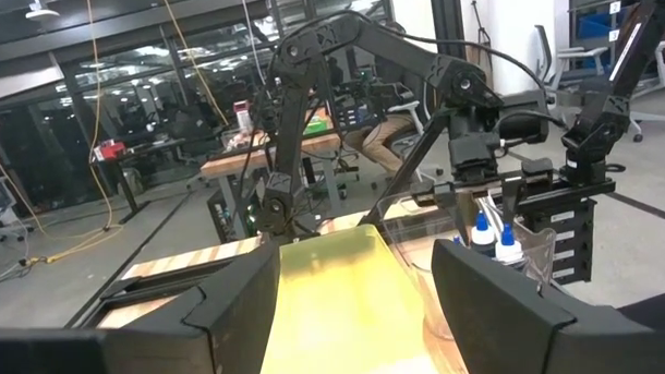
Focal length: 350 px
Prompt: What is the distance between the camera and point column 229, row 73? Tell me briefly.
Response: Somewhere near 433cm.

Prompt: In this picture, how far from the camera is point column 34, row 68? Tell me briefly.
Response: Roughly 406cm.

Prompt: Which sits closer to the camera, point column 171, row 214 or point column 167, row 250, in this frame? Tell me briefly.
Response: Point column 167, row 250, I think.

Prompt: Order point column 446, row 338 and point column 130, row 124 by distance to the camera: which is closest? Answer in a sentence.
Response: That's point column 446, row 338.

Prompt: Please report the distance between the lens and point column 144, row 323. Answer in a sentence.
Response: It's about 6cm away.

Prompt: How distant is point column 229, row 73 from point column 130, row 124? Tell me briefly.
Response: Looks like 140cm.

